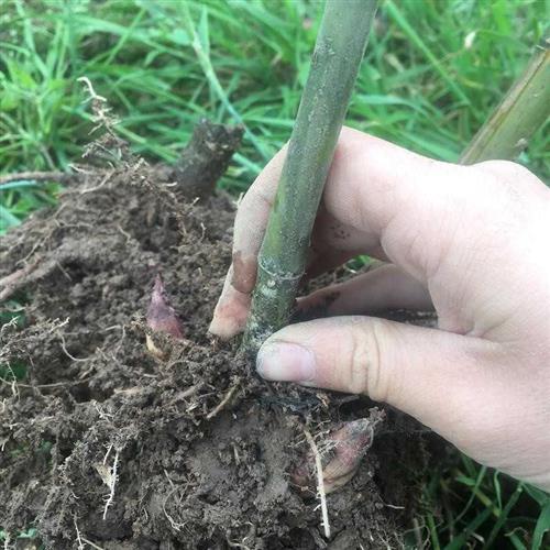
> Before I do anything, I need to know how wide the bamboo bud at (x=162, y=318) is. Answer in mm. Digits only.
9
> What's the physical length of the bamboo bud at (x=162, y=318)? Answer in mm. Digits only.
23
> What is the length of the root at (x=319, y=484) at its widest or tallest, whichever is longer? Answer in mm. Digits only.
28
